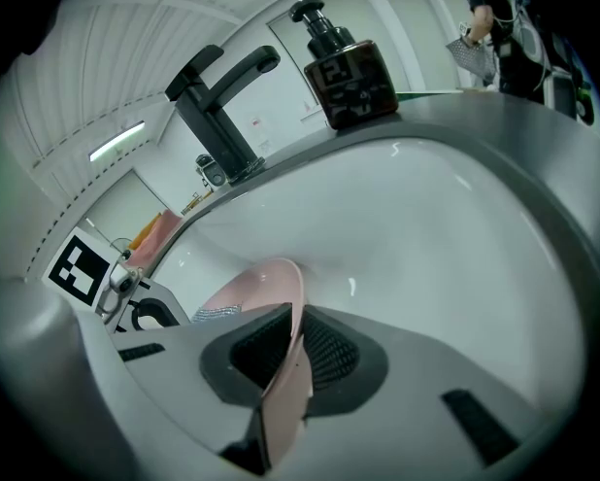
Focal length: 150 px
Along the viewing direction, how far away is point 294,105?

72.7in.

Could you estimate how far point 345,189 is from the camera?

5.1in.

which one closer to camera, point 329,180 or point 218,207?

Point 329,180.

